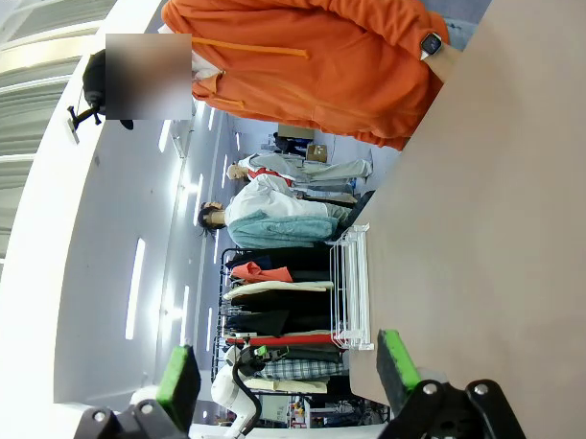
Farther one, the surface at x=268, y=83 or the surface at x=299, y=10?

My answer is the surface at x=268, y=83.

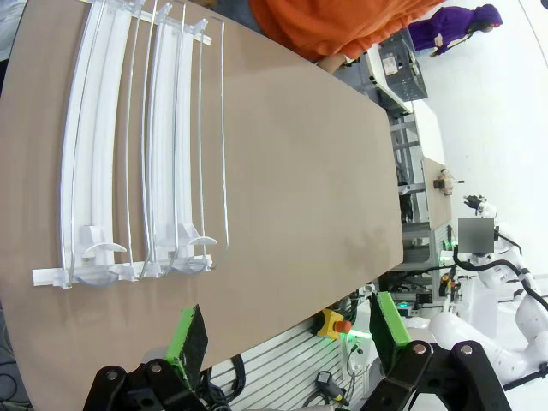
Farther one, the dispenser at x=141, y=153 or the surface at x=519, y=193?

My answer is the surface at x=519, y=193.

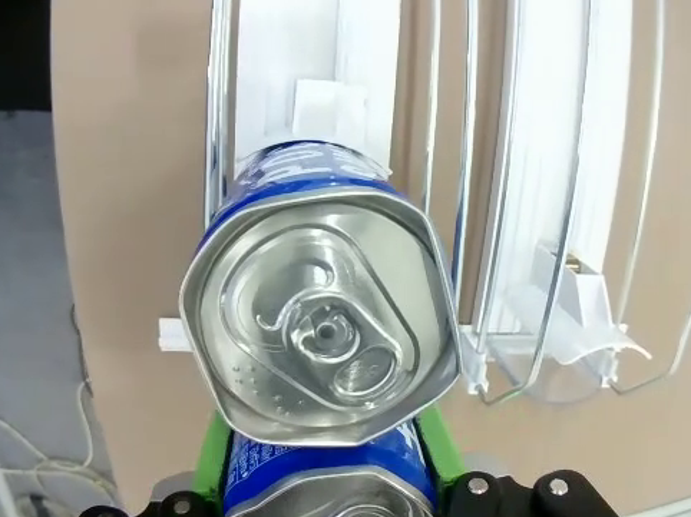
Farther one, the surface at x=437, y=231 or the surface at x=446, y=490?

My answer is the surface at x=437, y=231.

